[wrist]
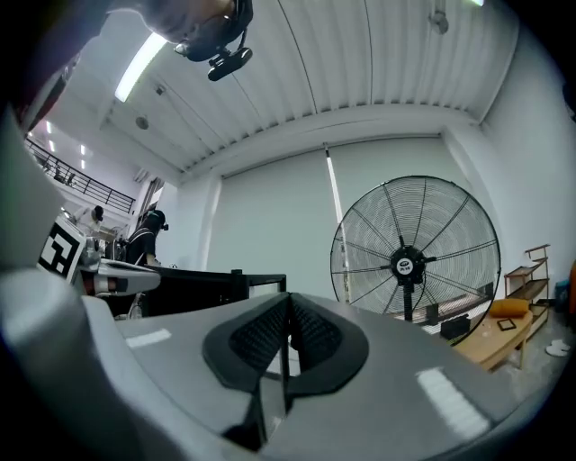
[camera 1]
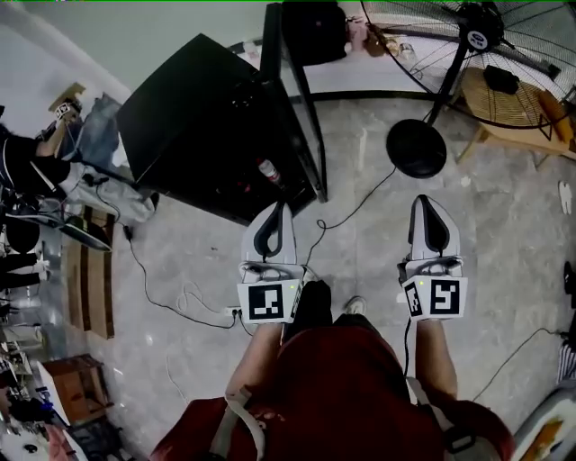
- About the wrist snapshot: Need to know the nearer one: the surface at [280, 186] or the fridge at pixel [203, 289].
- The fridge at pixel [203, 289]
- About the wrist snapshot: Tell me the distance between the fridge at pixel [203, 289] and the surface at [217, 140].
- 2.17 m
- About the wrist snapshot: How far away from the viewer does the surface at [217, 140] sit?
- 1.72 m
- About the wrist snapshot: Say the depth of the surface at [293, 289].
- 1.25 m
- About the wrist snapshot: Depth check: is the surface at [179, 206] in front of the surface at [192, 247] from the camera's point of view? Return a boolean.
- False
